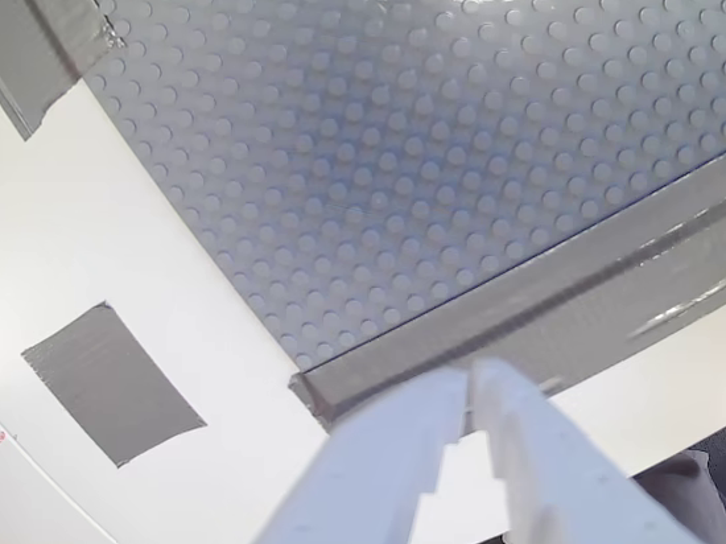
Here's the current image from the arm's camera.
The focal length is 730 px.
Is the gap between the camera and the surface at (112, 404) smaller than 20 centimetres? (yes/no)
no
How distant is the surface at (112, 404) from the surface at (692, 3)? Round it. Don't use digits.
twenty-three centimetres
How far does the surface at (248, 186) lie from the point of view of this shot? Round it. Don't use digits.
twenty centimetres
